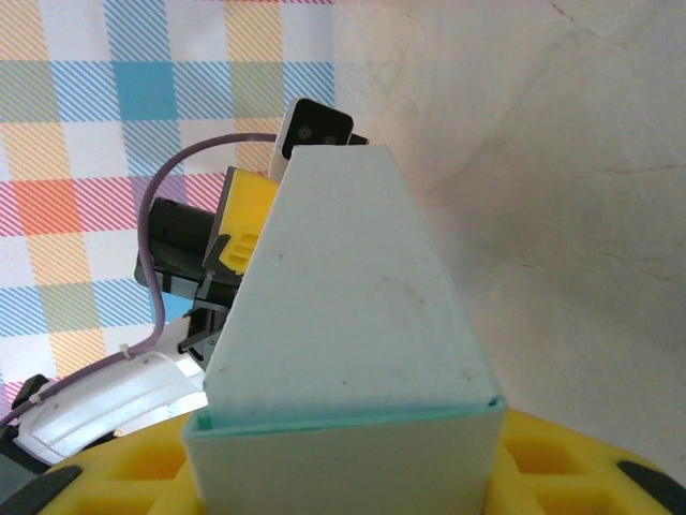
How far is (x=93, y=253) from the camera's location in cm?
71.8

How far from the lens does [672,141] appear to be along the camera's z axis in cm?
13.4

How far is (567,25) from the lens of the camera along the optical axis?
0.571 feet

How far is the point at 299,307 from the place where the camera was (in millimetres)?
78

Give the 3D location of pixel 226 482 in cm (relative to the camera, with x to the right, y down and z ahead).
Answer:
(-1.7, 3.3, 6.2)

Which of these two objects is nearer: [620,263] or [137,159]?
[620,263]

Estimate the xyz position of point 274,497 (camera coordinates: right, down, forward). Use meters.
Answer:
(-0.010, 0.036, 0.064)

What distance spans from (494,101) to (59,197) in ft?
2.322

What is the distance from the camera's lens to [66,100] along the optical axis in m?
0.648

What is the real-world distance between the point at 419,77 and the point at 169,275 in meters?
0.249

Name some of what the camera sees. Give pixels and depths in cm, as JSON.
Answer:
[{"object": "box", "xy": [343, 311], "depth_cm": 7.6}]

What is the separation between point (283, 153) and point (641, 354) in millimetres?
211

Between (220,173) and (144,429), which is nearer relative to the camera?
(144,429)

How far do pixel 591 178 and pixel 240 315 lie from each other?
0.157 m

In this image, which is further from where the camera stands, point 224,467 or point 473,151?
point 473,151

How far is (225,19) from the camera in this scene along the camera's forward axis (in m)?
0.654

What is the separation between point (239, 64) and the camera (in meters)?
0.675

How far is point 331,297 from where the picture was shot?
80 mm
